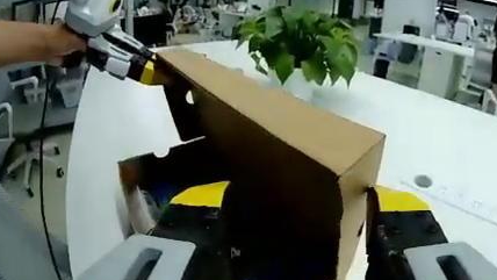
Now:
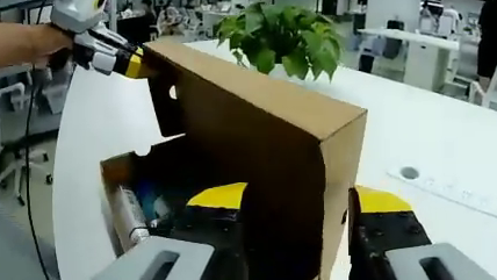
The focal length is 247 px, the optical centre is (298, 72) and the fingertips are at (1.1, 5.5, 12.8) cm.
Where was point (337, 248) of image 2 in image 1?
[353, 258]
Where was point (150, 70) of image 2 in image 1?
[165, 77]
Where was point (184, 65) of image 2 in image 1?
[196, 80]
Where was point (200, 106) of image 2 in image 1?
[216, 113]
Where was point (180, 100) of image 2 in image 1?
[197, 105]
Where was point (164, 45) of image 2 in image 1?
[178, 55]
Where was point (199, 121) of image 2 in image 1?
[216, 126]
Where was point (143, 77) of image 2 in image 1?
[158, 83]
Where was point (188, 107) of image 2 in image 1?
[205, 112]
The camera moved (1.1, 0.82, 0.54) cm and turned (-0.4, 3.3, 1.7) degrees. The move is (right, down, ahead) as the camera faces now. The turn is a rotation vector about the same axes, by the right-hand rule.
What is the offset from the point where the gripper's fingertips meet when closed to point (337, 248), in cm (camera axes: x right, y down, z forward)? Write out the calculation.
Match in image 1: (353, 258)
Lens distortion: too large to triangulate
Depth by eye ≈ 16.1 cm
Right of the camera ≈ 3.2 cm
Down from the camera ≈ 14.3 cm
From the fingertips = (right, down, depth) - fingertips = (3.2, 14.3, 16.1) - (1.1, 5.5, 12.8) = (2.1, 8.8, 3.3) cm
Between the fingers? no
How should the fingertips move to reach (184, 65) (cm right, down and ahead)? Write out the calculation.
Match in image 1: (196, 80)
Lens distortion: too large to triangulate
Depth by eye ≈ 19.2 cm
Right of the camera ≈ -9.6 cm
Down from the camera ≈ -0.6 cm
From the fingertips = (right, down, depth) - fingertips = (-9.6, -0.6, 19.2) - (1.1, 5.5, 12.8) = (-10.7, -6.1, 6.4) cm
Between the fingers? no
